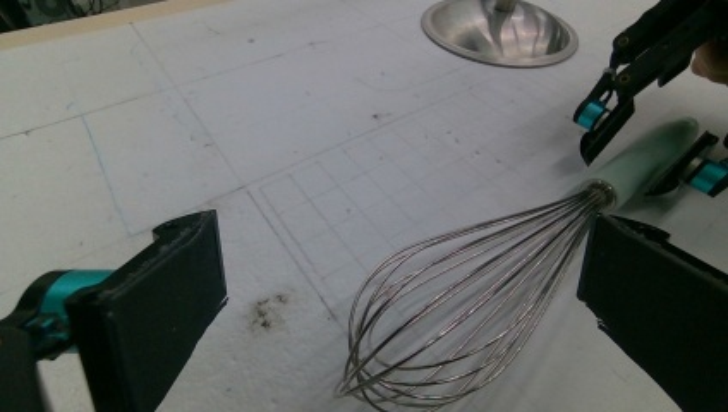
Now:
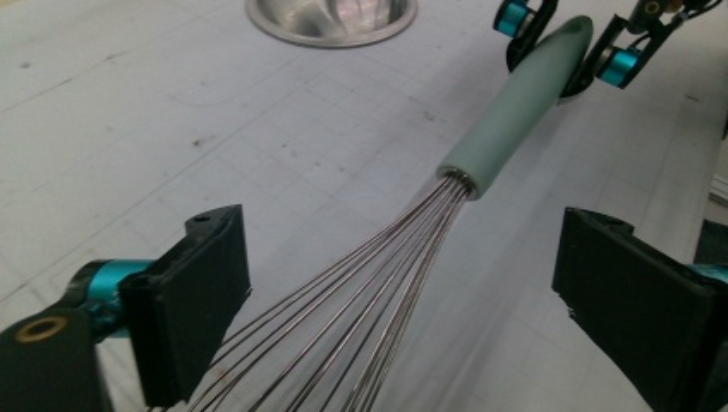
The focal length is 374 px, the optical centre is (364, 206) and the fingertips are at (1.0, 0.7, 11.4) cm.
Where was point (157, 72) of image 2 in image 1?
[346, 60]
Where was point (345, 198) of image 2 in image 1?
[501, 183]
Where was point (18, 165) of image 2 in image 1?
[242, 106]
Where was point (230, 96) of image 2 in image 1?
[405, 87]
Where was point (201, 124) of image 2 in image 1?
[380, 103]
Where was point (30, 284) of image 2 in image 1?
[246, 187]
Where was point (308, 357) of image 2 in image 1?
[460, 296]
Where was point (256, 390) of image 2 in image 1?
[413, 308]
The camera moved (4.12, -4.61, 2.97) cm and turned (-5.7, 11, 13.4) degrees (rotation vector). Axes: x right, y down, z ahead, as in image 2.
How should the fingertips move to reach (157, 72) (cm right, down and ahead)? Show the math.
In image 1: (346, 60)
Lens distortion: small
Corrected for the turn = (346, 60) rotated by (5.7, -11, -13.4) degrees = (229, 27)
Disparity in x = 229 - 157 = 72 px
Pixels from centre = 229 - 364 = -135 px
Depth = (focal length * move right - pixels from centre * move ahead) / disparity = (374 * 4.12 - (-135) * 2.97) / 72 = (1540.88 - (-400.95)) / 72 = 1941.83 / 72 = 27.0 cm
Right of the camera: about -15.2 cm
Down from the camera: about -9.7 cm
From the fingertips = (right, down, depth) - fingertips = (-15.2, -9.7, 27.0) - (1.0, 0.7, 11.4) = (-16.2, -10.4, 15.6) cm
Between the fingers? no
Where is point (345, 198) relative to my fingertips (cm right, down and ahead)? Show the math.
In image 1: (501, 183)
Lens distortion: small
Corrected for the turn = (501, 183) rotated by (5.7, -11, -13.4) degrees = (413, 125)
Disparity in y = 125 - 198 = -73 px
Pixels from centre = 125 - 206 = -81 px
Depth = (focal length * move down - pixels from centre * move ahead) / disparity = (374 * (-4.61) - (-81) * 2.97) / (-73) = (-1724.14 - (-240.57)) / (-73) = -1483.57 / (-73) = 20.3 cm
Right of the camera = (x - centre x) * depth / focal length = (345 - 364) * 20.3 / 374 = -1.0 cm
Down from the camera = (y - centre y) * depth / focal length = (198 - 206) * 20.3 / 374 = -0.4 cm
From the fingertips = (right, down, depth) - fingertips = (-1.0, -0.4, 20.3) - (1.0, 0.7, 11.4) = (-2.0, -1.1, 8.9) cm
Between the fingers? no
